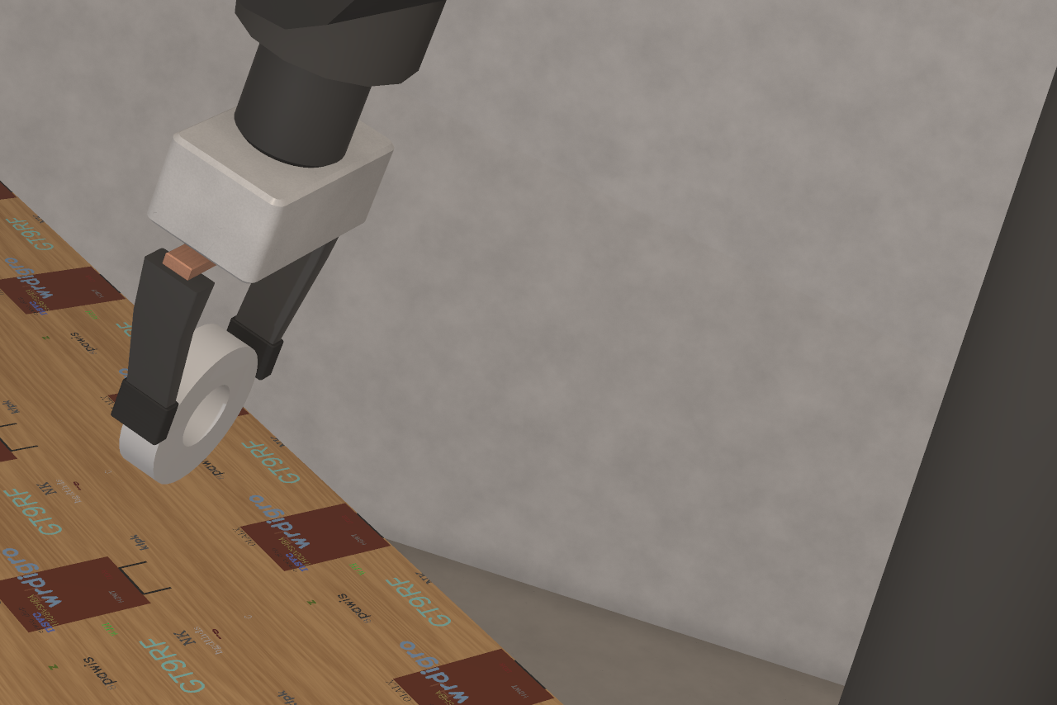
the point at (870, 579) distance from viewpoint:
10.0 ft
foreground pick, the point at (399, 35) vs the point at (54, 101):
the point at (399, 35)
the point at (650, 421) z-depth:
10.0 ft
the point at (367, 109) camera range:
9.8 ft
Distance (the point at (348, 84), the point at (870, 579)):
7.1 ft
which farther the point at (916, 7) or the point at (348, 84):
the point at (916, 7)
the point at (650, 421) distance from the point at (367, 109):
1.7 ft
